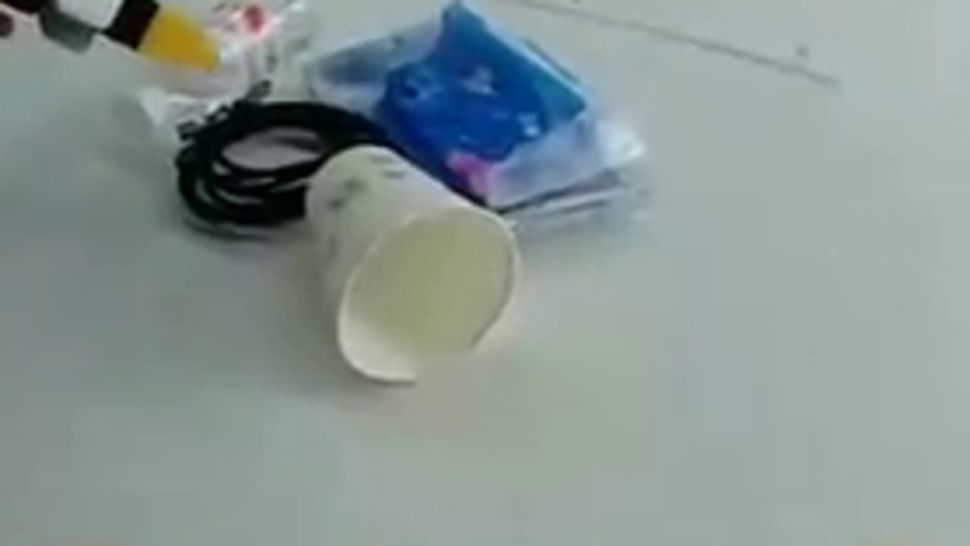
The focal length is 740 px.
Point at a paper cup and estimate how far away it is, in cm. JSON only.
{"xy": [421, 267], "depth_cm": 26.1}
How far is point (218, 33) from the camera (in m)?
0.415
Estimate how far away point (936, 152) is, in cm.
44.3
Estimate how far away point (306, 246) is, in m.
0.342
